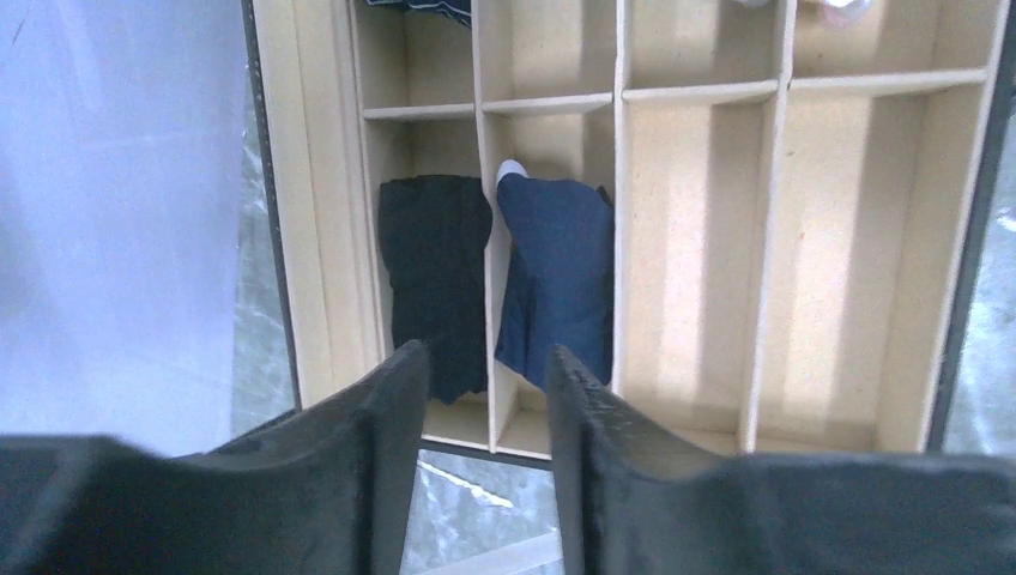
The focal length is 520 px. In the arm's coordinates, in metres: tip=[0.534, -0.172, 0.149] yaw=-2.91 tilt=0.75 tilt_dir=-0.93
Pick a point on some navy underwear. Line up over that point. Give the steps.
Navy underwear: at (557, 282)
Going straight down, the gripper lands at: (557, 295)
Error right in the picture ≈ 0.000 m
Error up in the picture ≈ 0.006 m
Picture right, in the arm's axes = (cos(yaw), sin(yaw)) = (cos(-2.91), sin(-2.91)) = (-0.973, -0.230)
Picture up, in the arm's axes = (-sin(yaw), cos(yaw)) = (0.230, -0.973)
Move = error right * picture right + error up * picture up = 0.000 * (-0.973, -0.230) + 0.006 * (0.230, -0.973) = (0.001, -0.006) m
New position = tip + move = (0.534, -0.172) + (0.001, -0.006) = (0.535, -0.178) m
Distance to move = sqrt(0.001^2 + (-0.006)^2) = 0.006 m
Lined up before moving (within 0.02 m)? 0.006 < 0.02, so yes
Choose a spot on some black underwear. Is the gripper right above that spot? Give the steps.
Black underwear: at (434, 276)
Going straight down, the gripper lands at: (557, 295)
Error right in the picture ≈ -0.057 m
Error up in the picture ≈ 0.005 m
Picture right, in the arm's axes = (cos(yaw), sin(yaw)) = (cos(-2.91), sin(-2.91)) = (-0.973, -0.230)
Picture up, in the arm's axes = (-sin(yaw), cos(yaw)) = (0.230, -0.973)
Move = error right * picture right + error up * picture up = -0.057 * (-0.973, -0.230) + 0.005 * (0.230, -0.973) = (0.057, 0.008) m
New position = tip + move = (0.534, -0.172) + (0.057, 0.008) = (0.591, -0.164) m
Distance to move = sqrt(0.057^2 + 0.008^2) = 0.058 m
Lined up (within 0.02 m)? 0.058 >= 0.02, so no
